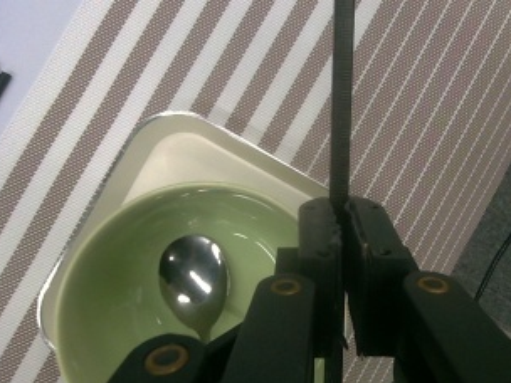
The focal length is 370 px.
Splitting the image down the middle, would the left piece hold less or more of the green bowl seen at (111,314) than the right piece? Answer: more
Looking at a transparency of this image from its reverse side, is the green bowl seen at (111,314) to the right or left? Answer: right
